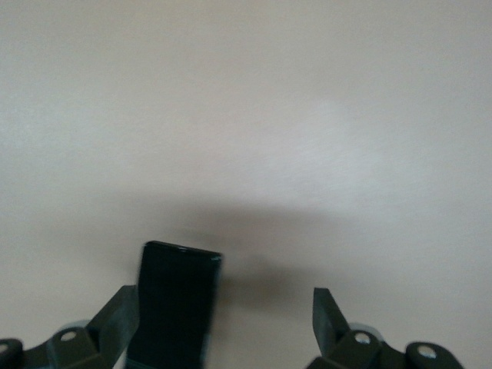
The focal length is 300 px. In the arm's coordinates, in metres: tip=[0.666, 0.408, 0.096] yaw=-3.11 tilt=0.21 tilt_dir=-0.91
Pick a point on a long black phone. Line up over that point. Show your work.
Long black phone: at (173, 304)
Where the gripper would land: (248, 259)
Error right in the picture: about -0.061 m
Error up in the picture: about -0.033 m
Picture right, in the arm's axes = (cos(yaw), sin(yaw)) = (cos(-3.11), sin(-3.11)) = (-1.000, -0.032)
Picture up, in the arm's axes = (-sin(yaw), cos(yaw)) = (0.032, -1.000)
Move = error right * picture right + error up * picture up = -0.061 * (-1.000, -0.032) + (-0.033) * (0.032, -1.000) = (0.060, 0.035) m
Goal = tip + move = (0.666, 0.408) + (0.060, 0.035) = (0.726, 0.443) m
Distance to move = sqrt(0.060^2 + 0.035^2) = 0.069 m
Lined up before moving (within 0.02 m)? 0.069 >= 0.02, so no
